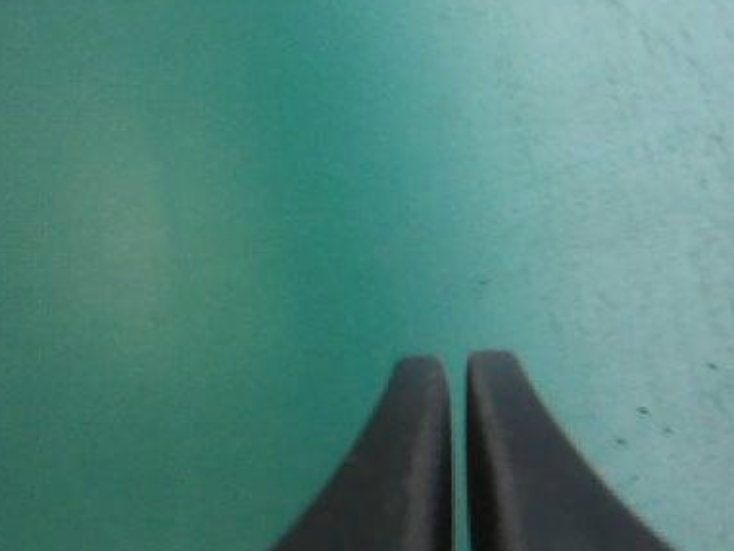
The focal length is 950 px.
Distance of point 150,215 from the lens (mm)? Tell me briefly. The range from the camera to point 150,215 is 430 mm.
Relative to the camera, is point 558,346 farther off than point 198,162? no
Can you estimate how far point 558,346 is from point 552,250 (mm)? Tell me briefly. Measured point to point, point 552,250 and point 558,346 are 39 mm apart.
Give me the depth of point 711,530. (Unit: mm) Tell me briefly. In this image, the depth of point 711,530 is roughly 328 mm.
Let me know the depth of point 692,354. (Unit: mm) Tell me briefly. The camera is separated from point 692,354 by 348 mm.
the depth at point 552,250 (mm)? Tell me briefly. The distance between the lens and point 552,250 is 376 mm.
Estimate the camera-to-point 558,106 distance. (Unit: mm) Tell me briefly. Point 558,106 has a depth from the camera of 398 mm.
